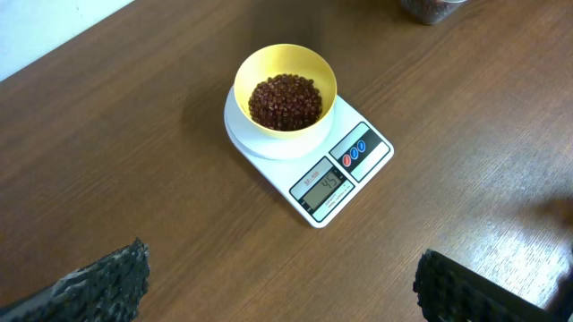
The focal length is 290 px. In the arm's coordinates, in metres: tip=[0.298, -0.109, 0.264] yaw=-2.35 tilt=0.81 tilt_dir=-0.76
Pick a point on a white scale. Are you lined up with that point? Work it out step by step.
White scale: at (319, 165)
Going straight down, the gripper lands at: (289, 268)
Gap right in the image: about 0.038 m
Gap up in the image: about 0.123 m
Image right, in the arm's axes = (cos(yaw), sin(yaw)) = (cos(-2.35), sin(-2.35)) = (-0.703, -0.711)
Image up, in the arm's axes = (-sin(yaw), cos(yaw)) = (0.711, -0.703)
Move = gap right * image right + gap up * image up = 0.038 * (-0.703, -0.711) + 0.123 * (0.711, -0.703) = (0.061, -0.113) m
Goal = tip + move = (0.298, -0.109) + (0.061, -0.113) = (0.359, -0.222) m
Length of the move = sqrt(0.061^2 + (-0.113)^2) = 0.128 m
Lined up (within 0.02 m)? 0.128 >= 0.02, so no
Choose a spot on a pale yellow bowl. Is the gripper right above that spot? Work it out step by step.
Pale yellow bowl: at (283, 58)
Going straight down, the gripper lands at: (289, 268)
Gap right in the image: about -0.009 m
Gap up in the image: about 0.251 m
Image right, in the arm's axes = (cos(yaw), sin(yaw)) = (cos(-2.35), sin(-2.35)) = (-0.703, -0.711)
Image up, in the arm's axes = (-sin(yaw), cos(yaw)) = (0.711, -0.703)
Move = gap right * image right + gap up * image up = -0.009 * (-0.703, -0.711) + 0.251 * (0.711, -0.703) = (0.185, -0.170) m
Goal = tip + move = (0.298, -0.109) + (0.185, -0.170) = (0.483, -0.279) m
Length of the move = sqrt(0.185^2 + (-0.170)^2) = 0.251 m
Lined up (within 0.02 m)? 0.251 >= 0.02, so no
